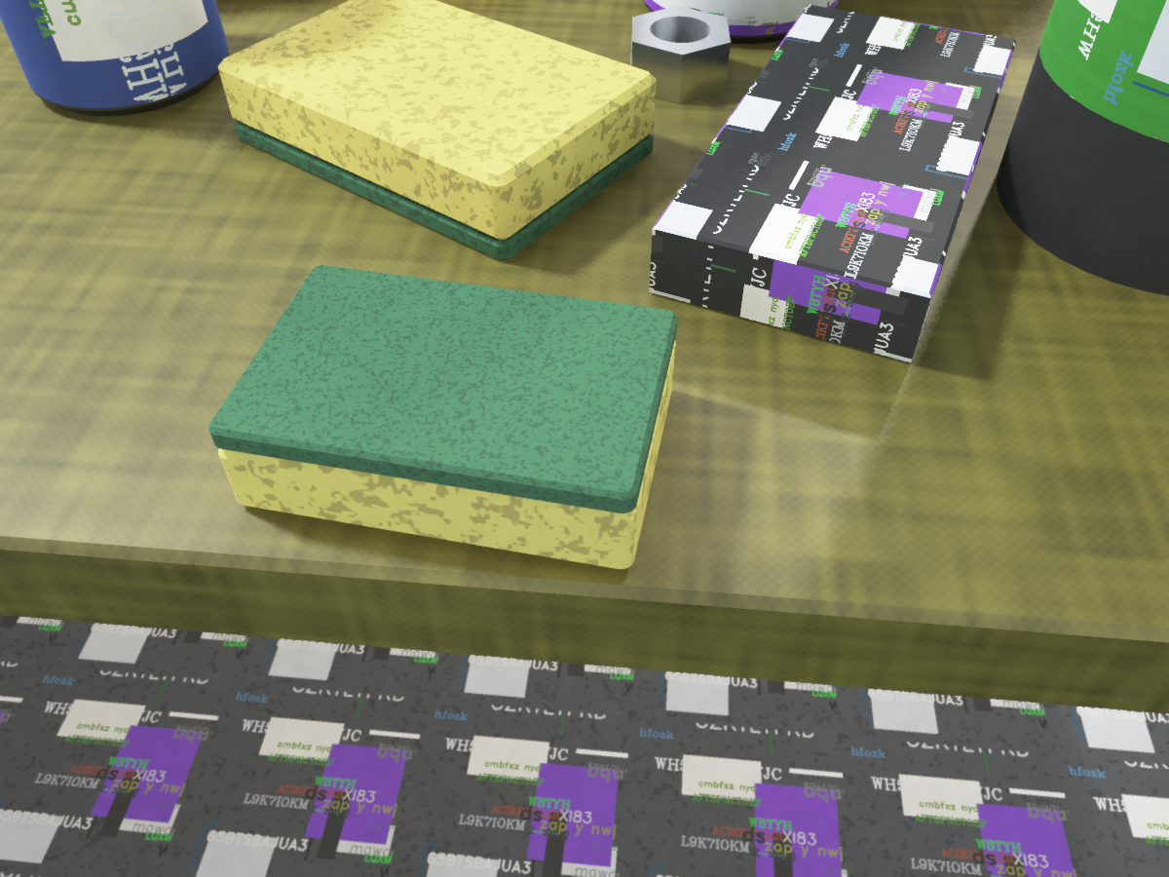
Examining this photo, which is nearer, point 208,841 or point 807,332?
point 807,332

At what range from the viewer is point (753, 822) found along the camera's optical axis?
0.886 m

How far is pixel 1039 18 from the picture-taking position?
1.222 ft

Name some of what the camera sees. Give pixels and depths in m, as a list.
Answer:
- nut (682,61): 0.318 m

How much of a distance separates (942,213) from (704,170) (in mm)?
61

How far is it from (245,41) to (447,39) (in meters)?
0.103

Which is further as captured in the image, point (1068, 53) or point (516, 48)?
point (516, 48)

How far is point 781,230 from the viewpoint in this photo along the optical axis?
242mm

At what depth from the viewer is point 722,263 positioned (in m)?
0.243

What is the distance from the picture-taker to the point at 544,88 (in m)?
0.284

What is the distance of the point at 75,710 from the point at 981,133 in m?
0.986

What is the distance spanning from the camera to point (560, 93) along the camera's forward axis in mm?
282

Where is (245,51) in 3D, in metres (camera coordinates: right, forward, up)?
(-0.103, 0.301, 0.118)

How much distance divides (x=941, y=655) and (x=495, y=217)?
0.151m

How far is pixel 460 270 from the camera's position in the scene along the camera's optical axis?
267mm

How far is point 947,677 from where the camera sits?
20.5cm

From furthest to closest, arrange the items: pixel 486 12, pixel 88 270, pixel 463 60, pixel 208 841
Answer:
pixel 208 841 > pixel 486 12 > pixel 463 60 > pixel 88 270

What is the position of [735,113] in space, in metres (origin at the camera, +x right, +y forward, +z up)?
(0.043, 0.282, 0.093)
